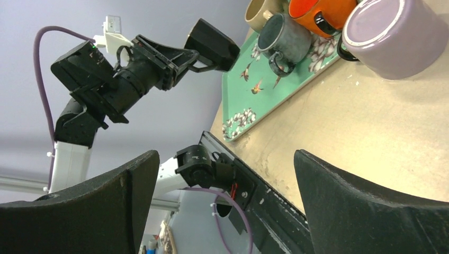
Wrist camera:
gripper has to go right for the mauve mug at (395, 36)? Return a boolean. True
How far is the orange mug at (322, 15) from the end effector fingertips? 0.33 metres.
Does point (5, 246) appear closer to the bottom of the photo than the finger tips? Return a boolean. True.
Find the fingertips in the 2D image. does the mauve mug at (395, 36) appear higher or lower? Higher.
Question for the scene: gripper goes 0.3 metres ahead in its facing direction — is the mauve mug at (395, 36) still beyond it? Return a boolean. False
